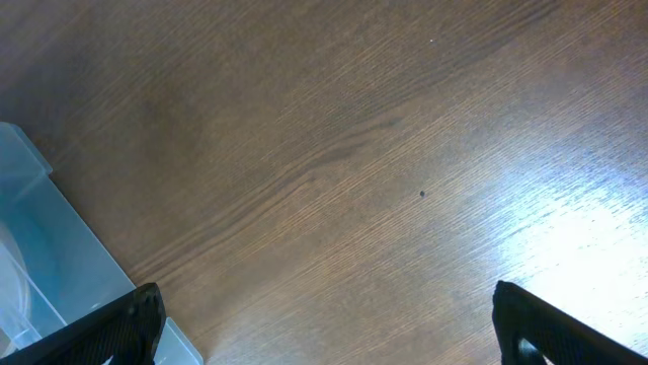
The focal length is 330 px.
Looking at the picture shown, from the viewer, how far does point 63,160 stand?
357mm

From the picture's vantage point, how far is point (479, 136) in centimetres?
30.6

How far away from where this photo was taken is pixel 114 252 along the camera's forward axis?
1.187 ft

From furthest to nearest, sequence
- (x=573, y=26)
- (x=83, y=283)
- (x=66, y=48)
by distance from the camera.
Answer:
1. (x=83, y=283)
2. (x=66, y=48)
3. (x=573, y=26)

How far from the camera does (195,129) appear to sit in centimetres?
33.5

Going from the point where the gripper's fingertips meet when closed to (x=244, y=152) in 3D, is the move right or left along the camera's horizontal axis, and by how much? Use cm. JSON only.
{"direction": "left", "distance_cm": 7.7}

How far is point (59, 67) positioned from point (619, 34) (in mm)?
541

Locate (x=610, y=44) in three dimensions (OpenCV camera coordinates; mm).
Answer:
(254, -120, 286)

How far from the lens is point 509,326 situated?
0.283 feet

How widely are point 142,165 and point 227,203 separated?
0.100 m

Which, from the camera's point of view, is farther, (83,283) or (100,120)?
(83,283)

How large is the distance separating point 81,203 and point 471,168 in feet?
1.351

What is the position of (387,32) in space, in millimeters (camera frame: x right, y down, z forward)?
(62, -138, 305)

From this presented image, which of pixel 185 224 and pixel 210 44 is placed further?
pixel 185 224

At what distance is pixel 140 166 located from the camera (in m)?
0.347

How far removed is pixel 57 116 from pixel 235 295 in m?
0.273

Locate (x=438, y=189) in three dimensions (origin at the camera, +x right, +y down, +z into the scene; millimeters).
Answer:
(113, 7, 316)

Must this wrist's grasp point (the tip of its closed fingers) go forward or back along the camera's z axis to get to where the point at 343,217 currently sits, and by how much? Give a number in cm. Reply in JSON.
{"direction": "forward", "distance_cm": 23.5}

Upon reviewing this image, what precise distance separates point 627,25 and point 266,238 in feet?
1.246

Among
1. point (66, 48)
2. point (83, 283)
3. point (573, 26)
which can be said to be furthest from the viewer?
point (83, 283)

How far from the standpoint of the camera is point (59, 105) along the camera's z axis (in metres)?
0.350

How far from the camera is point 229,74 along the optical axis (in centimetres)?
32.6

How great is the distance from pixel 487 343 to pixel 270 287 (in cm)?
22.8

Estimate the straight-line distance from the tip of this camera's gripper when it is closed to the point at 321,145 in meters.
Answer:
0.239

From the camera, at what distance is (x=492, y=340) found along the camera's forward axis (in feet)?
1.076

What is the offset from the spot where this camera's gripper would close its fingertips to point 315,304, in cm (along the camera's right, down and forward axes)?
(-0.6, 9.4, 24.9)

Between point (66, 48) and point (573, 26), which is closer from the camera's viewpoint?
point (573, 26)
